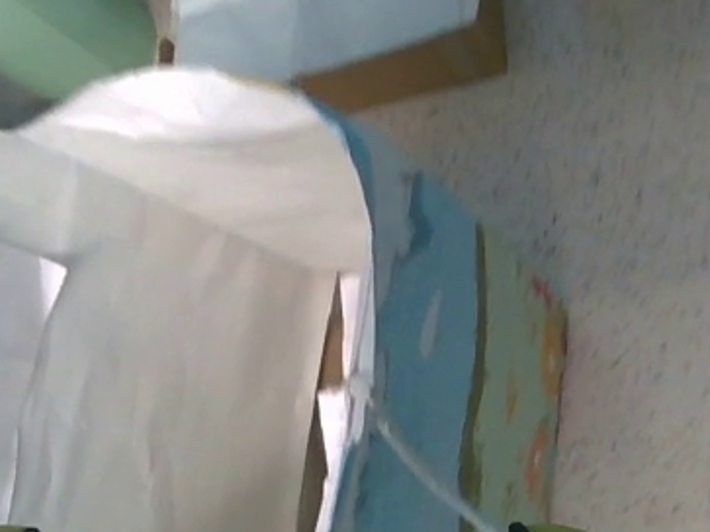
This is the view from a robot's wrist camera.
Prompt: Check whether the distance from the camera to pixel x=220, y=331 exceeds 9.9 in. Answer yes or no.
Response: Yes

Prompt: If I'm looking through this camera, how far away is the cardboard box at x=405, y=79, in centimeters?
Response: About 44.5 cm

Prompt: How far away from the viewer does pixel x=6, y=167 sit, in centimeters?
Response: About 22.6 cm

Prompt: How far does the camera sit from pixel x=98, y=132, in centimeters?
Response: About 22.1 cm

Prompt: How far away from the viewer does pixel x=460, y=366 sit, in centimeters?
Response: About 23.8 cm

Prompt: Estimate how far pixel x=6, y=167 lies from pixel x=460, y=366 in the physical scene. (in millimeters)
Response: About 152 mm

